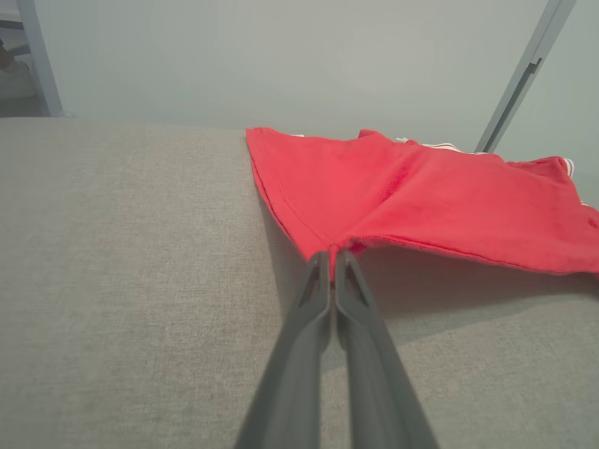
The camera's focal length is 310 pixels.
Find the distance between the spot at (x=577, y=89) and the camera.
=> approximately 71.0 cm
Find the distance between the spot at (x=578, y=135) and the camera.
=> approximately 79.5 cm
Find the distance between the spot at (x=267, y=345) and the camera.
=> approximately 16.8 cm
Find the distance between the spot at (x=156, y=128) and the camera.
=> approximately 36.9 cm
